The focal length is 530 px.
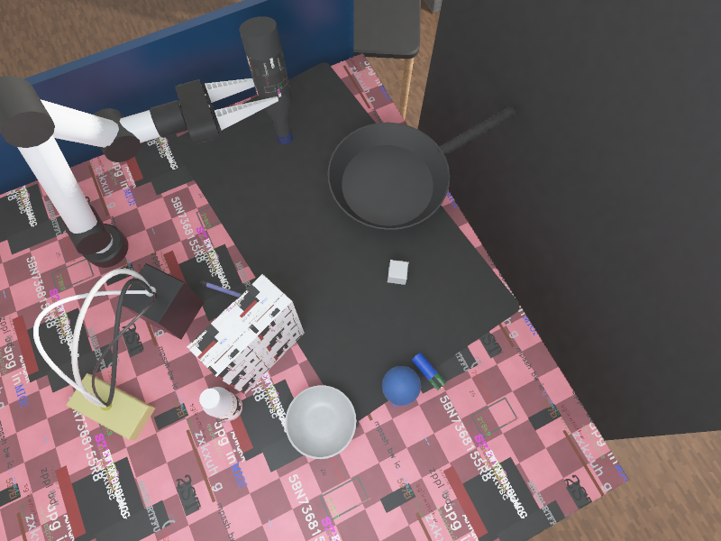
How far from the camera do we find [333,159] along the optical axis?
104.5cm

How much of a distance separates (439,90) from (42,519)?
49.28 inches

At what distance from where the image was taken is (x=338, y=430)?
35.53 inches

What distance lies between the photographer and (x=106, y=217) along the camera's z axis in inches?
40.99

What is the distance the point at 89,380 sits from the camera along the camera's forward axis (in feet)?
2.94

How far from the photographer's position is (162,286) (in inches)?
33.99

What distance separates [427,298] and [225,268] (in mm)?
390

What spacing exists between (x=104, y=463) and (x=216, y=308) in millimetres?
316

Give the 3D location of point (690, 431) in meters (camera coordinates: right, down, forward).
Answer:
(0.637, 0.310, 1.013)

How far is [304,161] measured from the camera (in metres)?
1.09

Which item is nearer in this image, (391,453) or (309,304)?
(391,453)

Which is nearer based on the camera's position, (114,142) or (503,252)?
(114,142)

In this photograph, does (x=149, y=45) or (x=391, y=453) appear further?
(x=149, y=45)

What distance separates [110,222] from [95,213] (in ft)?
0.34

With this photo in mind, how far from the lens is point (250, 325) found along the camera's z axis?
75.9 centimetres

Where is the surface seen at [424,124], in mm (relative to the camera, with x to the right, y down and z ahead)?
(191, -433, 1562)

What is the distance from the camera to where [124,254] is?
39.61 inches
